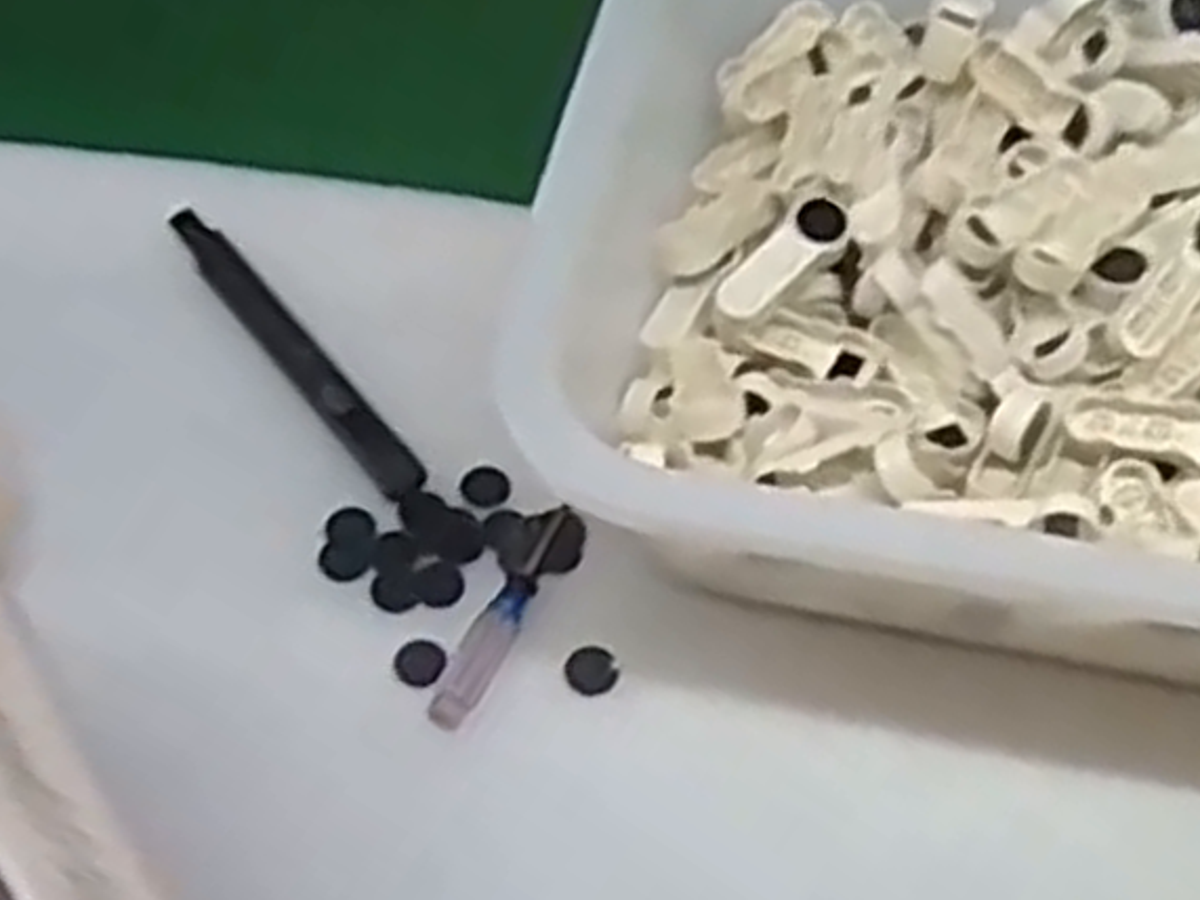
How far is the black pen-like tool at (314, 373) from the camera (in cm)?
50.5
